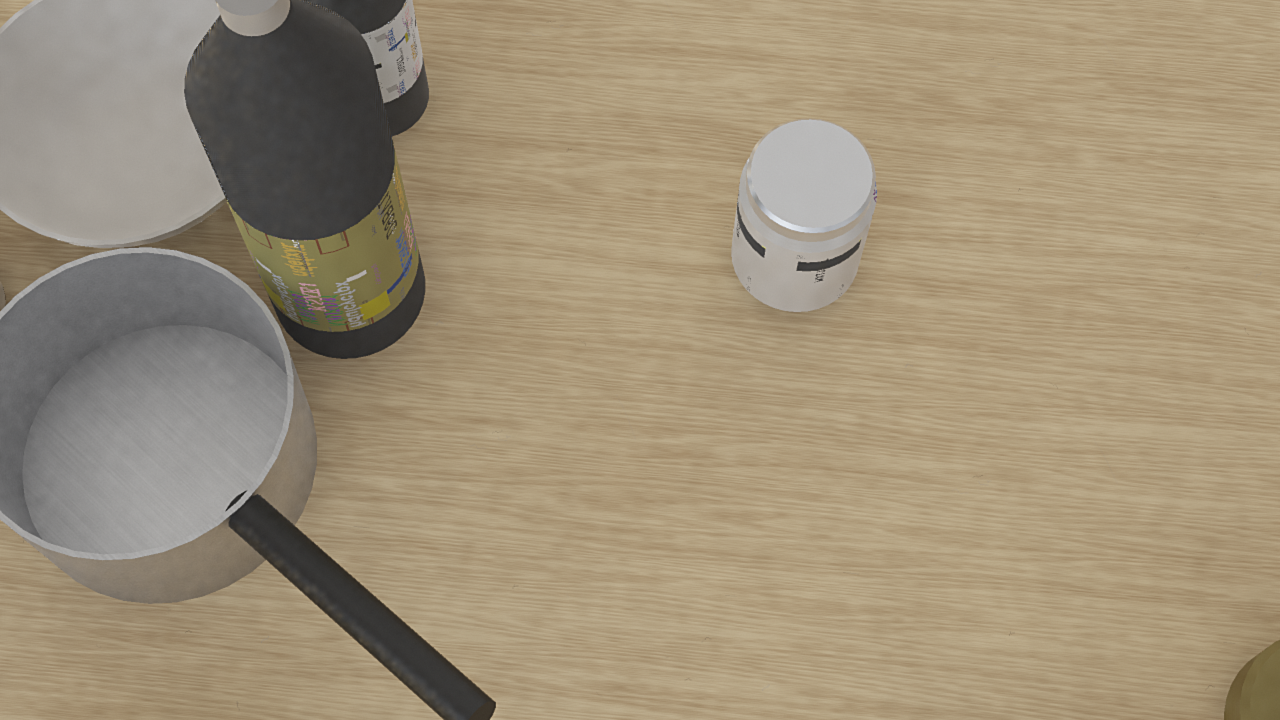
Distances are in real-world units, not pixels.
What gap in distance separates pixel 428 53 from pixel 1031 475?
43.9cm

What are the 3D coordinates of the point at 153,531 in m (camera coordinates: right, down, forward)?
(-0.265, 0.094, 1.006)

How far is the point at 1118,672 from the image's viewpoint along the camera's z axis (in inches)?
38.78

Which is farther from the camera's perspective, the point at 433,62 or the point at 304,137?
the point at 433,62

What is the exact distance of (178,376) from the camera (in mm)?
1040

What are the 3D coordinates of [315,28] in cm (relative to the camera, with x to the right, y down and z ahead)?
(-14.3, -14.6, 81.4)

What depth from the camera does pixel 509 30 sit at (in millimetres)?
1131

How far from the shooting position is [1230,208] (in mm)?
1090

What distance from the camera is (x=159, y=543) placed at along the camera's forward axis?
3.291 ft

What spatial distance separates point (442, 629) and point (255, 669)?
0.101 metres

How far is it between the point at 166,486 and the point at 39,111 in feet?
0.807

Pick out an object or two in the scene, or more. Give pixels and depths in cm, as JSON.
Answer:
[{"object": "pot", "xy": [167, 445], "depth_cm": 102.4}, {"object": "jar", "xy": [803, 214], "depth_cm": 96.8}]

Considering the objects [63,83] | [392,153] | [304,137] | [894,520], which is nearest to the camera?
[304,137]

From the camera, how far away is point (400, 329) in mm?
1045

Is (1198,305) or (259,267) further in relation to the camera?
(1198,305)

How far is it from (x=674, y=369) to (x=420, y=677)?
0.870ft

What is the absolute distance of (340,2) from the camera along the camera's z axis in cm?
97.0

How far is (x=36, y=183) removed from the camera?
3.507 ft
